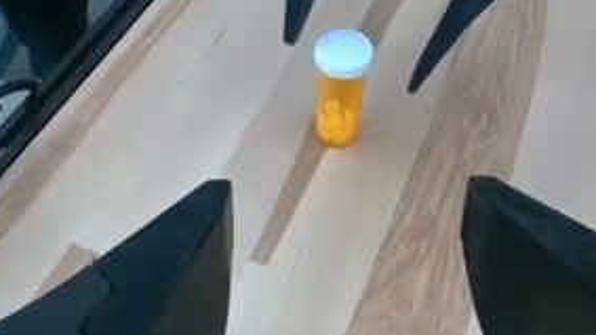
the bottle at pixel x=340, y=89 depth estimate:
31.9 centimeters
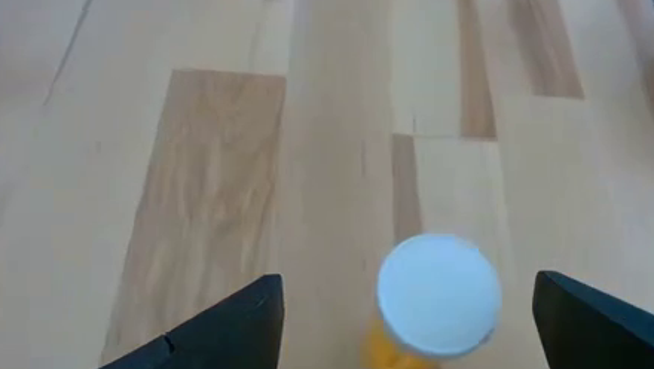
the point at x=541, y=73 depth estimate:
21.3 centimeters
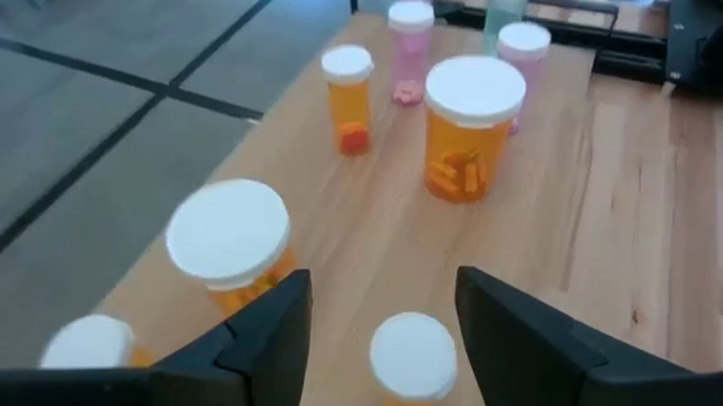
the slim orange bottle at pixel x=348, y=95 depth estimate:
23.2 centimeters
